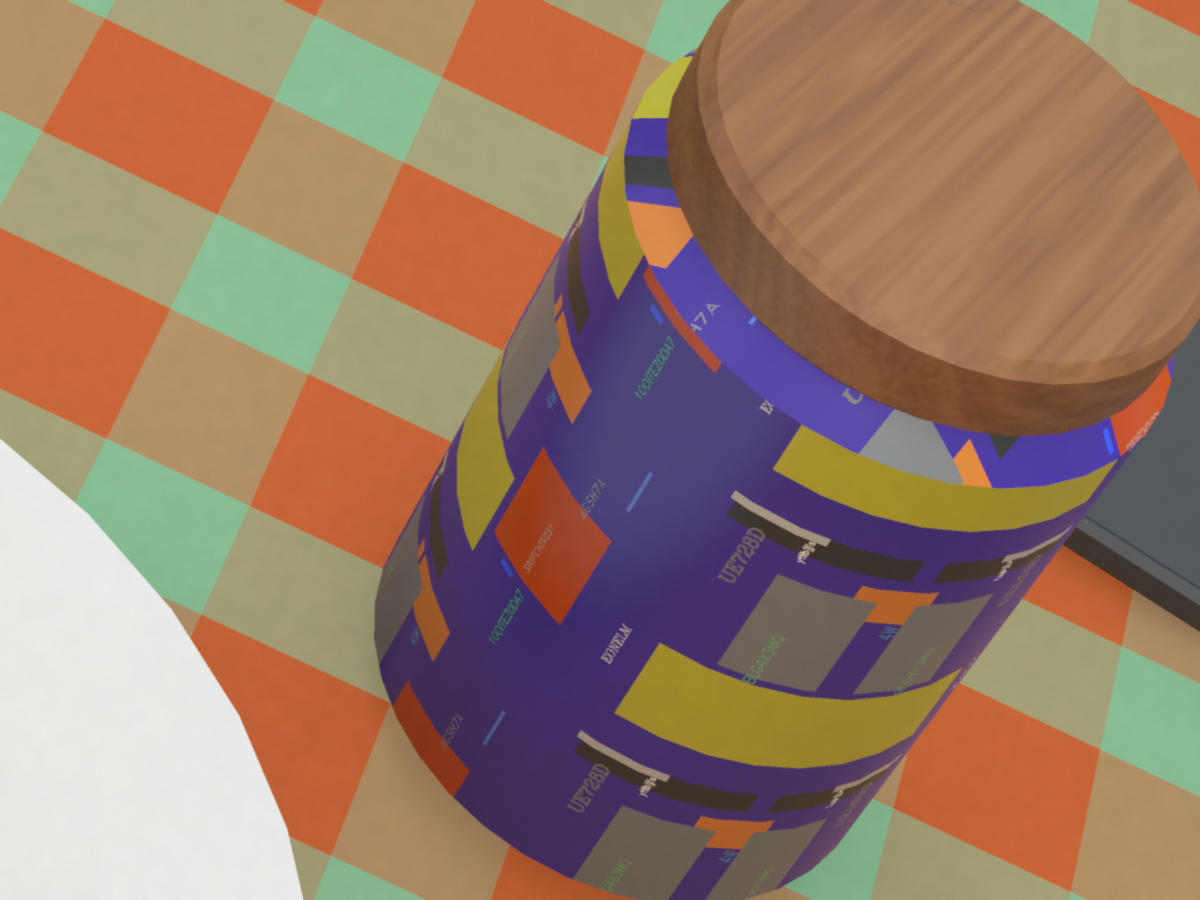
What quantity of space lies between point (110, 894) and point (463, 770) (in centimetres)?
6.4

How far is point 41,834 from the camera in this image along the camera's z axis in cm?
56.1

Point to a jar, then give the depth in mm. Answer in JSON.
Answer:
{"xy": [787, 435], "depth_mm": 528}

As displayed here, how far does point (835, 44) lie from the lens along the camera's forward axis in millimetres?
547

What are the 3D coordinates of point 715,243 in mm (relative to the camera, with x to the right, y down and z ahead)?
(15, -27, 527)

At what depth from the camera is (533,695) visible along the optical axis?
579 millimetres

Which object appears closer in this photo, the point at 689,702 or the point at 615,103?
the point at 689,702

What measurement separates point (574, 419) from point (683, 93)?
0.05 metres

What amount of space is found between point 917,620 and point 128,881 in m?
0.12

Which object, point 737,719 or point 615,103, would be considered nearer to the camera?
point 737,719

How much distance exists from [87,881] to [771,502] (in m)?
0.11

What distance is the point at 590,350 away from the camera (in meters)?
0.55

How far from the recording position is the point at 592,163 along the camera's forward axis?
2.336ft

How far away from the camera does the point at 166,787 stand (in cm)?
56.4

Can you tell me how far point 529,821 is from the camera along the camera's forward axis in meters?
0.59

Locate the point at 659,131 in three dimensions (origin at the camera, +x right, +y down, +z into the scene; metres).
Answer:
(0.008, -0.044, 0.547)

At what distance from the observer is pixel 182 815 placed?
562 mm

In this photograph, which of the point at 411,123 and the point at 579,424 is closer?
the point at 579,424
